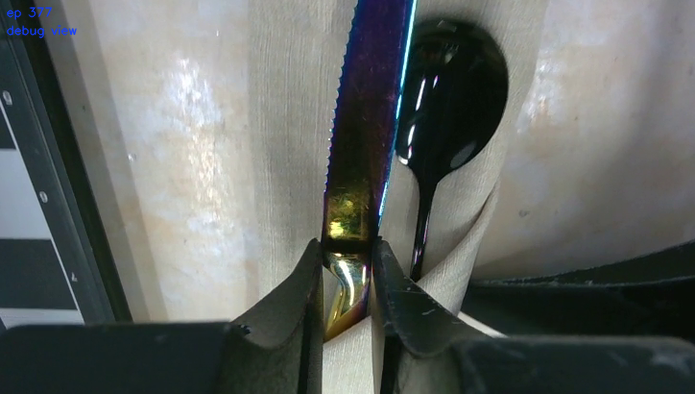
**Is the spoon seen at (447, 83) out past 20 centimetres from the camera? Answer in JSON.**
{"estimate": false}

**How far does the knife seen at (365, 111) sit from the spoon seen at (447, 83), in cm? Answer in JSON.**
{"estimate_cm": 2.8}

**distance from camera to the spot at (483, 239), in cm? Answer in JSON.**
{"estimate_cm": 17.5}

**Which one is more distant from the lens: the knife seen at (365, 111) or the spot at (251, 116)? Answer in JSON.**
{"estimate": "spot at (251, 116)"}

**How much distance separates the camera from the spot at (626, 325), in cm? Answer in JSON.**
{"estimate_cm": 14.7}

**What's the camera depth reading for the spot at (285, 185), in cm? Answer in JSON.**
{"estimate_cm": 16.3}

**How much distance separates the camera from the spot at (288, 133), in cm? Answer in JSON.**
{"estimate_cm": 15.2}

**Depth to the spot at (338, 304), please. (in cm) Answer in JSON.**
{"estimate_cm": 15.7}

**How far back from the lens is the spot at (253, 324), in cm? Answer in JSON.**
{"estimate_cm": 7.7}

